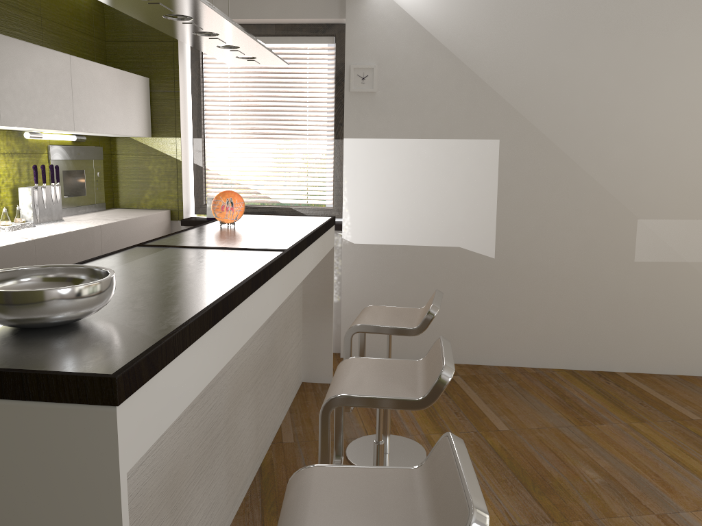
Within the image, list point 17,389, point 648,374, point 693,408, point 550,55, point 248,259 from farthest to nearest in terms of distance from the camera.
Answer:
point 648,374, point 550,55, point 693,408, point 248,259, point 17,389

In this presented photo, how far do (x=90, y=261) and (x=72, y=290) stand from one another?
3.14 ft

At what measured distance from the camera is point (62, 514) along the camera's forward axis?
3.64 ft

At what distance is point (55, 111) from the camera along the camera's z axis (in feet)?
11.0

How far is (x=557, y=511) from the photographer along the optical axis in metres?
2.66

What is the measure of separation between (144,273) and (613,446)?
2.64m

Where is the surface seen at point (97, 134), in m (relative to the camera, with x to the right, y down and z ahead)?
(-1.71, -0.87, 4.10)

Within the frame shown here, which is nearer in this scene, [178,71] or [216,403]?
[216,403]

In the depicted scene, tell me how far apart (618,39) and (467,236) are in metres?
1.64

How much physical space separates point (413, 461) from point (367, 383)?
114cm

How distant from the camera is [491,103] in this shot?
166 inches

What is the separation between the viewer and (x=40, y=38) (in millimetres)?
3745

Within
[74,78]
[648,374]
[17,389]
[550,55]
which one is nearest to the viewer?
[17,389]

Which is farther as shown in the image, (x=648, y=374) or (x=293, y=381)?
(x=648, y=374)

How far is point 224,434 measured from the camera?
2.40 meters

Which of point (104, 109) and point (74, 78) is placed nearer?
point (74, 78)

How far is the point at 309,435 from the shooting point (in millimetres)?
3345

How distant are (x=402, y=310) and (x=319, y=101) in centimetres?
217

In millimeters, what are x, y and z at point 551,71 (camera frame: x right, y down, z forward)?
(1363, -1303, 4133)

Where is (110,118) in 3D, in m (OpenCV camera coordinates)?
(-1.57, -0.95, 3.97)

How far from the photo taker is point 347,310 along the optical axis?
457 centimetres

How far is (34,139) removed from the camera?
3721 mm

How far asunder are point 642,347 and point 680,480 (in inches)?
62.8
